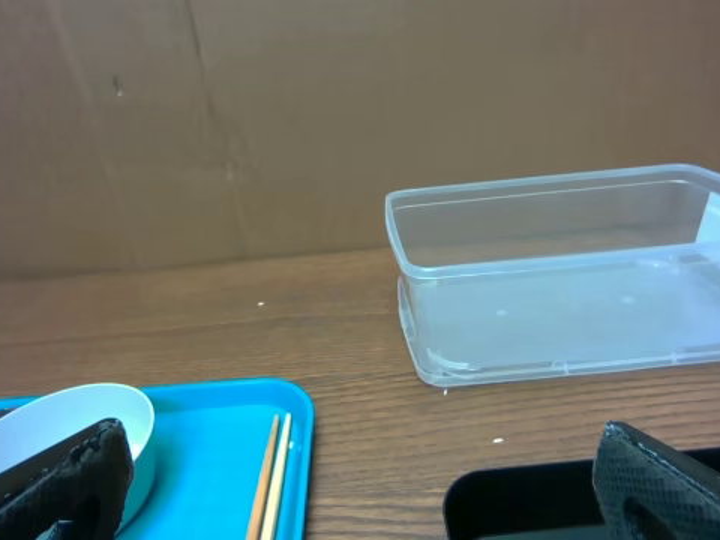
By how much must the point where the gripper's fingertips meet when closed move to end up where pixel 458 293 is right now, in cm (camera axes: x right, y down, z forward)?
(7.0, -1.8, 25.0)

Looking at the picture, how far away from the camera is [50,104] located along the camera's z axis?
1.837 ft

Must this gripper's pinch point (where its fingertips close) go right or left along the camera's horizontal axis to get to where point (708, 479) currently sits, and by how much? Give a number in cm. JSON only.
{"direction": "right", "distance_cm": 5.0}

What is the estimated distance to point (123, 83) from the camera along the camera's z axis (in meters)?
0.549

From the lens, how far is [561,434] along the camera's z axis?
330 millimetres

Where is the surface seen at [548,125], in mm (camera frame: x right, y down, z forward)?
(222, -171, 572)

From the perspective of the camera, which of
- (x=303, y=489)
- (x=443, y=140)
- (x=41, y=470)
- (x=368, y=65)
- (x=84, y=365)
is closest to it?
(x=41, y=470)

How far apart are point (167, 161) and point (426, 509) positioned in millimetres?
492

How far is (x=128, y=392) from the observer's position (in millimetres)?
341

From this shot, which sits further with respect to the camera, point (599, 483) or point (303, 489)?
point (303, 489)

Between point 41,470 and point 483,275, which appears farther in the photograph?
point 483,275

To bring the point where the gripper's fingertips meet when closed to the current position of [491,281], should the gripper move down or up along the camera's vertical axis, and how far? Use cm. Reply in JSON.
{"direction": "up", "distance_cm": 2.7}

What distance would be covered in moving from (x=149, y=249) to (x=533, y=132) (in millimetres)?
509

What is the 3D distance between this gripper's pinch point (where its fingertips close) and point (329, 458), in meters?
0.255

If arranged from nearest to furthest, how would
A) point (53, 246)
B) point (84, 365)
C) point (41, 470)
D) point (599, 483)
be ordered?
point (41, 470) < point (599, 483) < point (84, 365) < point (53, 246)

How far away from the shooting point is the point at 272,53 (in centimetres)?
53.6

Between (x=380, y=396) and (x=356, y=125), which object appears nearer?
(x=380, y=396)

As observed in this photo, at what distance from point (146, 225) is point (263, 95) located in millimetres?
231

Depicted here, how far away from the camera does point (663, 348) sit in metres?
0.382

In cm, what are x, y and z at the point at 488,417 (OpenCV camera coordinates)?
(9.2, 10.6, 35.0)

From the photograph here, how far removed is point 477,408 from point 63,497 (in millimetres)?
322

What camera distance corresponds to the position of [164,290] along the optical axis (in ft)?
1.953

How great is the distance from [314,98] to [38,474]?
538 mm

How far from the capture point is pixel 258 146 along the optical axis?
58.3cm

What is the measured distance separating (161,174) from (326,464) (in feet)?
1.408

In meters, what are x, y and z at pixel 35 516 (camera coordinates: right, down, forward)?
(-0.046, 0.035, 0.069)

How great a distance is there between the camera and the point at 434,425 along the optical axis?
34.9 centimetres
